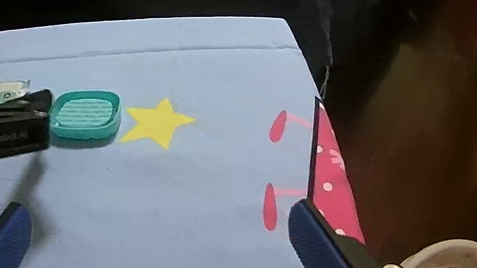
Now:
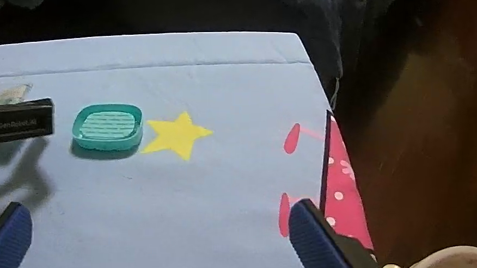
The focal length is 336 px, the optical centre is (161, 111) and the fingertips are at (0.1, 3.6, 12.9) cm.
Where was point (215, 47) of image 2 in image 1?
[201, 32]
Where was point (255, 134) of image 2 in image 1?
[241, 122]
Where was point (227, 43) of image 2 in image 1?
[214, 28]
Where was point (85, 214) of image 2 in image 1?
[67, 209]
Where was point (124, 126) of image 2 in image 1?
[101, 114]
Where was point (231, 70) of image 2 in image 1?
[217, 56]
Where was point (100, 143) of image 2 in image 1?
[77, 132]
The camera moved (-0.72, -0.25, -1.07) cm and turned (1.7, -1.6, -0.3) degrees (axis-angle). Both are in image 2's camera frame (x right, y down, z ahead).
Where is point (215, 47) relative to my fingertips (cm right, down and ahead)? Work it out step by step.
In image 1: (201, 32)
Lens distortion: small
Corrected for the turn = (201, 32) rotated by (-1.7, 1.6, 0.3) degrees = (211, 42)
Parallax in y = 42 − 47 = -5 px, too small to triangulate
Depth ≈ 33.2 cm
Right of the camera ≈ 5.4 cm
Down from the camera ≈ -6.5 cm
Offset = (right, down, depth) − fingertips = (5.4, -6.5, 33.2) − (0.1, 3.6, 12.9) = (5.3, -10.1, 20.3) cm
If I closed now, would that point be between the fingertips? no
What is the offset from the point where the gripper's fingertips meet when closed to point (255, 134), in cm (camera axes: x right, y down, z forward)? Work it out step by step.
In image 1: (241, 122)
Lens distortion: small
Corrected for the turn = (241, 122) rotated by (-1.7, 1.6, 0.3) degrees = (251, 133)
Parallax in x = 251 − 255 = -4 px, too small to triangulate
Depth ≈ 24.4 cm
Right of the camera ≈ 7.0 cm
Down from the camera ≈ 1.7 cm
Offset = (right, down, depth) − fingertips = (7.0, 1.7, 24.4) − (0.1, 3.6, 12.9) = (6.9, -1.9, 11.5) cm
If I closed now, would that point be between the fingertips? no
